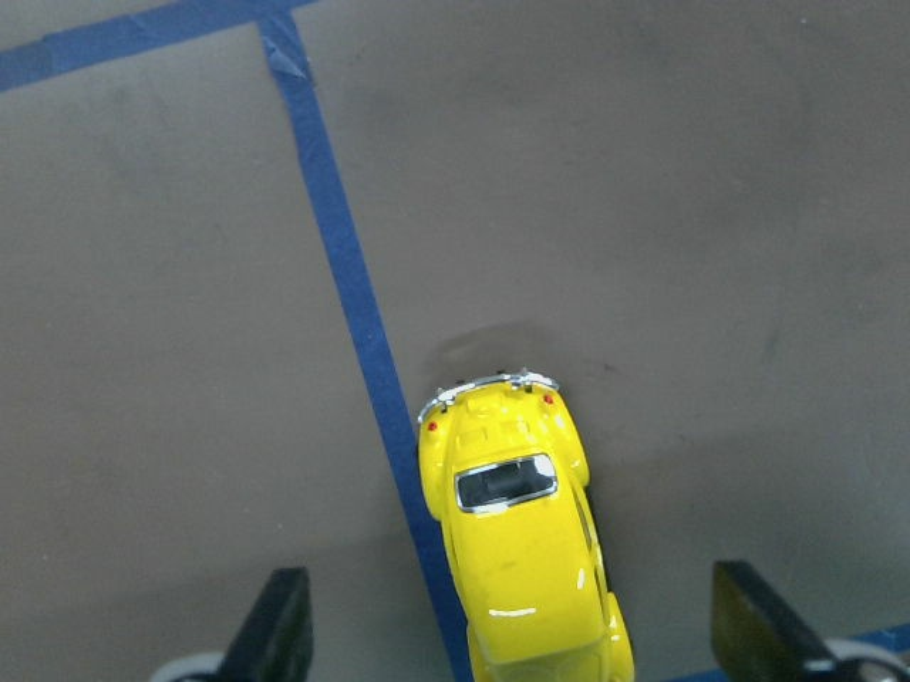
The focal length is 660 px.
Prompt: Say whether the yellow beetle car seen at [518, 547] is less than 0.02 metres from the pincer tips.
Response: yes

